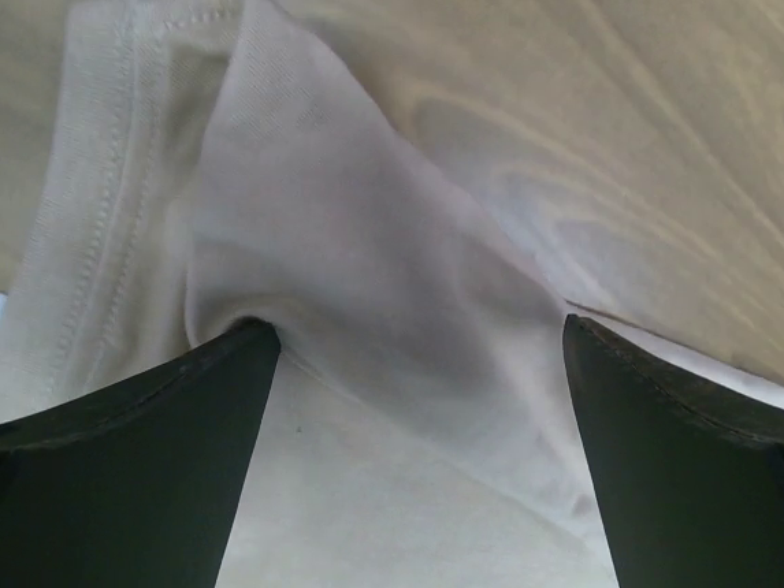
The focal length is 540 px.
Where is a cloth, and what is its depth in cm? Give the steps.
Pixel: (230, 181)
Edges: (18, 277), (541, 277)
Size in pixels = 541 − 18 = 523 px
True size ≈ 14.2 cm
Distance from the camera = focal length × true size ÷ size in pixels = 540 × 14.2 ÷ 523 = 14.7 cm
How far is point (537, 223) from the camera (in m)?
0.17
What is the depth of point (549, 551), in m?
0.20
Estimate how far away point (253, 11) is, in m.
0.13
